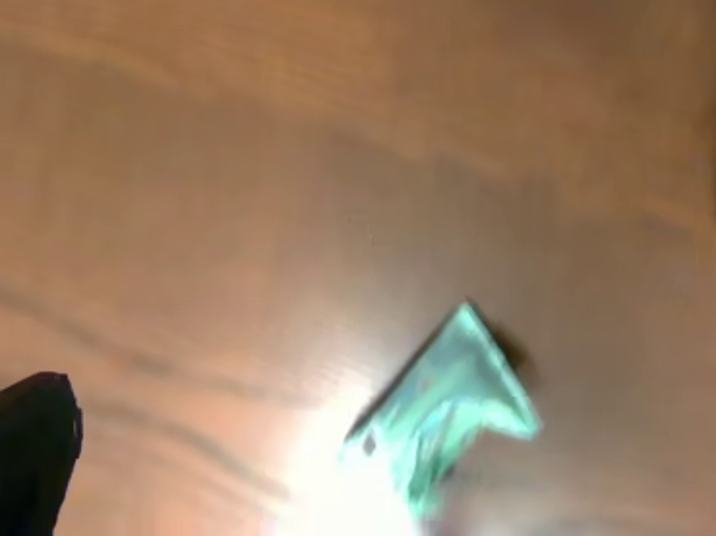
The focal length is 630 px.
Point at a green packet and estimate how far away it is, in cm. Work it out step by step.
Location: (457, 397)
Opposite edges: (391, 487), (505, 361)
Span in the image = sqrt((505 - 391)^2 + (487 - 361)^2) = 170 px
True span: about 10.2 cm
Distance from the camera = focal length * true span / span in the image = 630 * 10.2 / 170 = 37.8 cm
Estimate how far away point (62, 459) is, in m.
0.096
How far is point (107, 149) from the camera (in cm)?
45.7
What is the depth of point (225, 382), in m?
0.438
